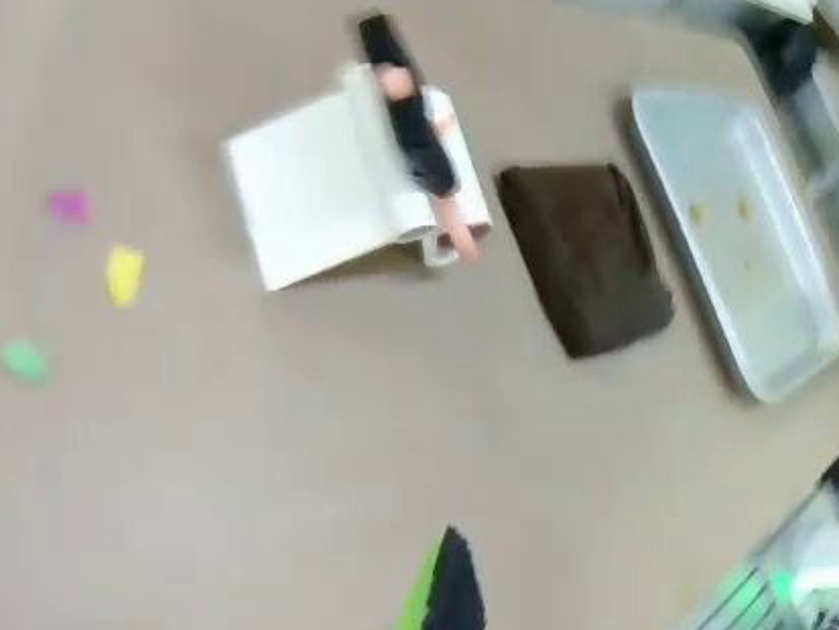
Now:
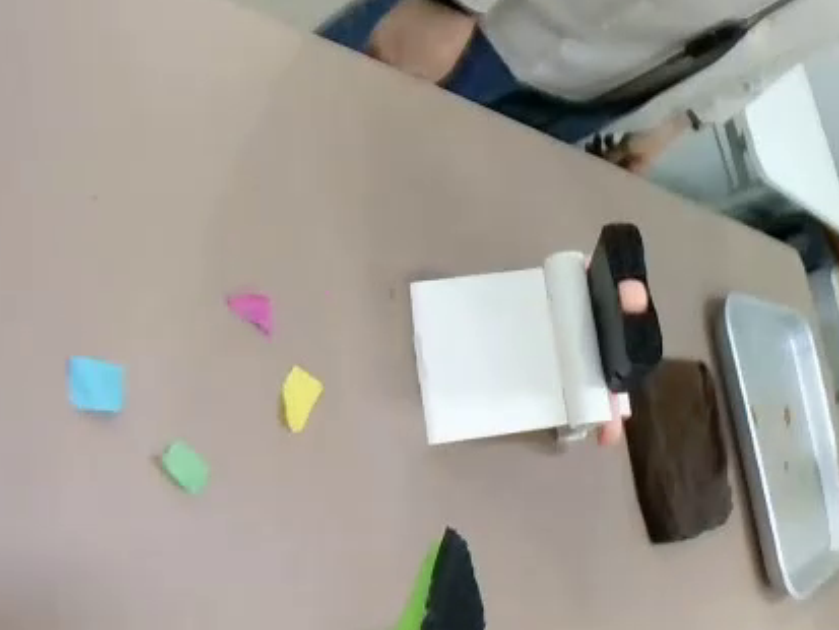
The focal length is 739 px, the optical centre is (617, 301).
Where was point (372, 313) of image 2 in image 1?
[192, 181]
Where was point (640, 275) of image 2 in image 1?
[397, 59]
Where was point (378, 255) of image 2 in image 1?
[193, 126]
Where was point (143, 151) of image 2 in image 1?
out of view
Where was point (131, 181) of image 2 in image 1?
out of view
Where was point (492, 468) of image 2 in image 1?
[351, 304]
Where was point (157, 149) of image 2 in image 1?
out of view
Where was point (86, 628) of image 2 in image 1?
out of view
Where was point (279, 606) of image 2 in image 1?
[128, 472]
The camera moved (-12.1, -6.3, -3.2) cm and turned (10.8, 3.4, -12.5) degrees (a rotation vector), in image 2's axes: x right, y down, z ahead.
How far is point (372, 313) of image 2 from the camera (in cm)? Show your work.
In image 1: (192, 181)
Lens distortion: too large to triangulate
Depth ≈ 42.0 cm
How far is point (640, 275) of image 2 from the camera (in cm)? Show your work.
In image 1: (397, 59)
Lens distortion: too large to triangulate
Depth ≈ 39.8 cm
